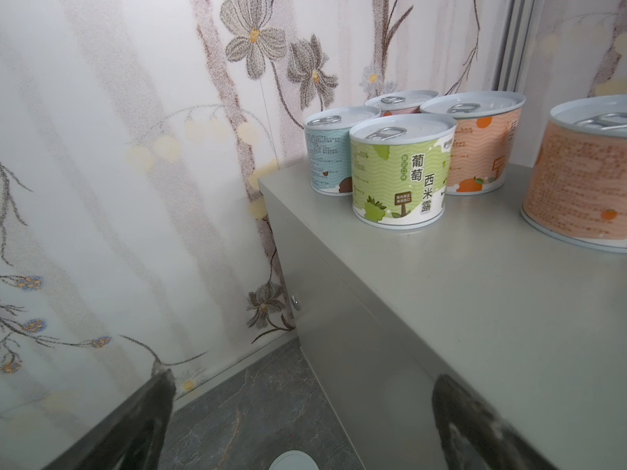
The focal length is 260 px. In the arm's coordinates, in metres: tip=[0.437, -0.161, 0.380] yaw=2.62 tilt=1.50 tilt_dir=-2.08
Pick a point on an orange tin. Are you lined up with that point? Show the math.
Orange tin: at (596, 201)
Spot straight below the gripper: (308, 419)
Offset right in the image: about 0.169 m
Offset up in the image: about 0.075 m
Image right, in the arm's axes = (cos(yaw), sin(yaw)) = (cos(2.62), sin(2.62)) = (-0.867, 0.498)
Image up, in the arm's axes = (-sin(yaw), cos(yaw)) = (-0.498, -0.867)
Move = offset right * image right + offset up * image up = 0.169 * (-0.867, 0.498) + 0.075 * (-0.498, -0.867) = (-0.184, 0.019) m
Goal = tip + move = (0.437, -0.161) + (-0.184, 0.019) = (0.253, -0.142) m
Distance to move = sqrt((-0.184)^2 + 0.019^2) = 0.185 m
Lined up (within 0.02 m)? 0.185 >= 0.02, so no
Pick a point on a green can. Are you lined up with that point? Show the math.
Green can: at (400, 145)
Spot straight below the gripper: (308, 419)
Offset right in the image: about 0.074 m
Offset up in the image: about 0.116 m
Image right, in the arm's axes = (cos(yaw), sin(yaw)) = (cos(2.62), sin(2.62)) = (-0.867, 0.498)
Image up, in the arm's axes = (-sin(yaw), cos(yaw)) = (-0.498, -0.867)
Move = offset right * image right + offset up * image up = 0.074 * (-0.867, 0.498) + 0.116 * (-0.498, -0.867) = (-0.122, -0.064) m
Goal = tip + move = (0.437, -0.161) + (-0.122, -0.064) = (0.315, -0.225) m
Distance to move = sqrt((-0.122)^2 + (-0.064)^2) = 0.138 m
Lined up (within 0.02 m)? 0.138 >= 0.02, so no
